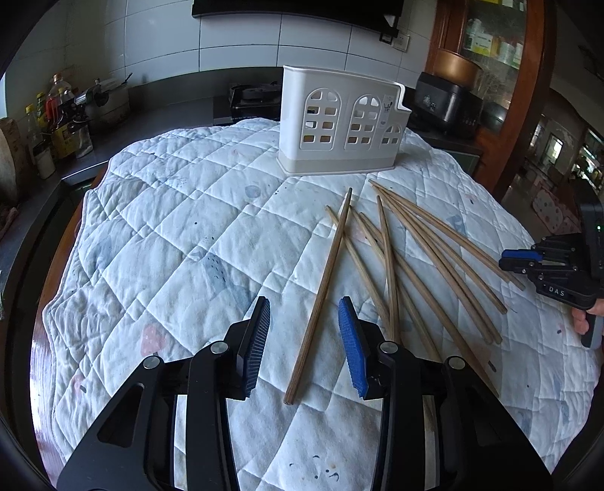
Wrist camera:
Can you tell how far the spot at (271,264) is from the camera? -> 20 centimeters.
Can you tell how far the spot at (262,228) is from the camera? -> 23 centimeters.
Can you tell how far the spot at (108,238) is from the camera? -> 19 centimeters.
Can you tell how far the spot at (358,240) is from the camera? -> 23 centimeters.
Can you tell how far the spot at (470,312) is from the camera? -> 18 centimeters.
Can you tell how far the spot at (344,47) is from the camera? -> 77 centimeters.
